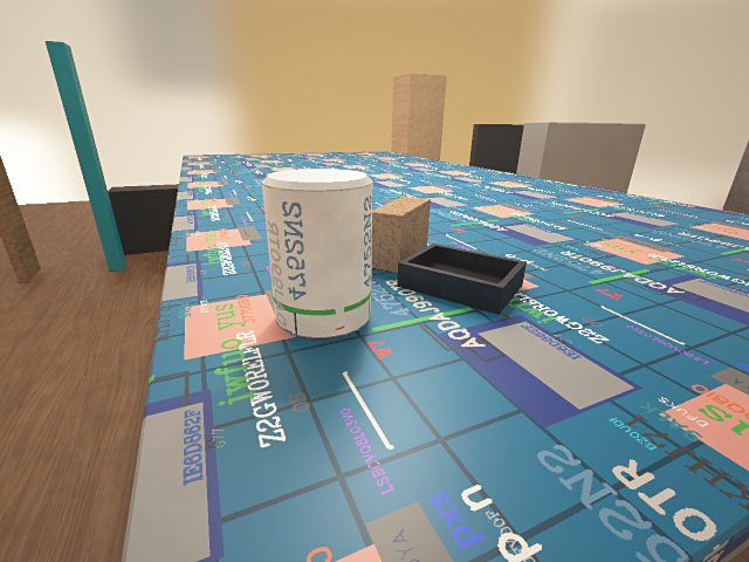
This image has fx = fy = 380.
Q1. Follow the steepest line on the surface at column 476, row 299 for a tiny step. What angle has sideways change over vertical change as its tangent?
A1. Approx. 0°.

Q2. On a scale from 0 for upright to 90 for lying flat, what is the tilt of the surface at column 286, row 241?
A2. Approx. 0°.

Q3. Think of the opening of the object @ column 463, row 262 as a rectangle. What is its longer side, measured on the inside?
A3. Approx. 0.09 meters.

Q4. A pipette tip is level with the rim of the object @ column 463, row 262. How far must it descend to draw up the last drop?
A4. Approx. 0.02 meters.

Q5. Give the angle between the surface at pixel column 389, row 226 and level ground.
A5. Approx. 90°.

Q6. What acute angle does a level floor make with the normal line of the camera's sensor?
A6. Approx. 23°.

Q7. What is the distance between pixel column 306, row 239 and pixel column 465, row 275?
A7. Approx. 0.19 meters.

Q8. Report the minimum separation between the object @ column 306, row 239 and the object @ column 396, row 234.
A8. Approx. 0.08 meters.

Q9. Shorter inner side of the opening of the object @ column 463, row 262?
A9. Approx. 0.06 meters.

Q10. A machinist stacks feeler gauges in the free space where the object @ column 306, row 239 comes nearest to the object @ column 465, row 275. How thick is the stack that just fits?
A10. Approx. 0.05 meters.

